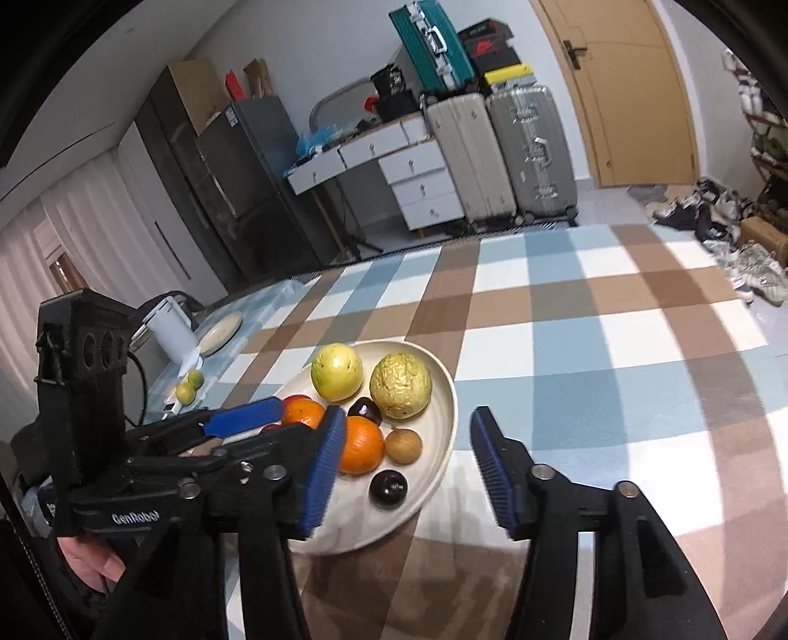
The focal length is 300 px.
Horizontally in the photo, is the path from the cream plate seen at (438, 433) to the small dish seen at (219, 332) to the right or to the left?
A) right B) left
B
The small brown fruit seen at (403, 445) is where the white kettle has to end up. Which way does it move, left or right?
A) right B) left
A
does moving the small dish seen at (219, 332) to the small brown fruit seen at (403, 445) mean bringing it closer to the camera or farther from the camera?
A) closer B) farther
A
Along the camera's depth axis, is the cream plate seen at (438, 433) closer or farther than the white kettle?
A) closer B) farther
A
With an aperture of 1.4 inches, is the gripper wide enough for the small brown fruit seen at (403, 445)?
A) Yes B) No
A
